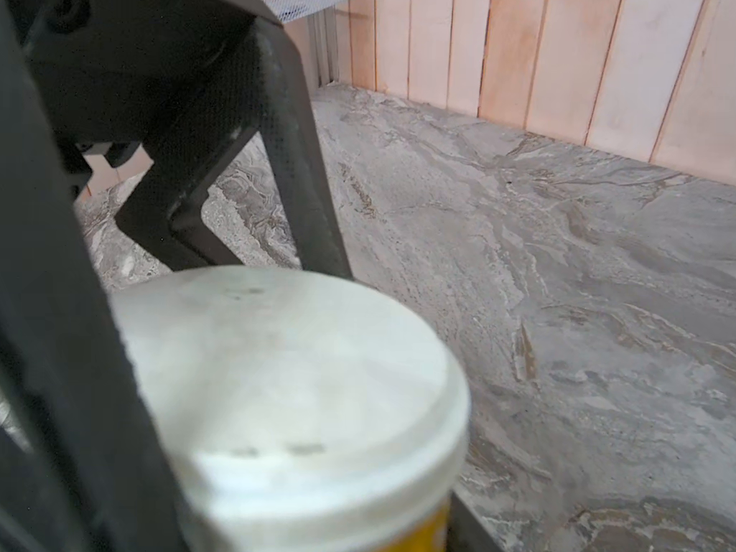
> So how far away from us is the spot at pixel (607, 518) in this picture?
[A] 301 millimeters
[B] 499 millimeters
A
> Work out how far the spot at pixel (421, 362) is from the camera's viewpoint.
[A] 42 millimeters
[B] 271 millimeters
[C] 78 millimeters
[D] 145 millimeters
C
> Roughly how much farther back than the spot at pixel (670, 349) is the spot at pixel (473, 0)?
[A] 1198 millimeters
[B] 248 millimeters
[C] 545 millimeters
B
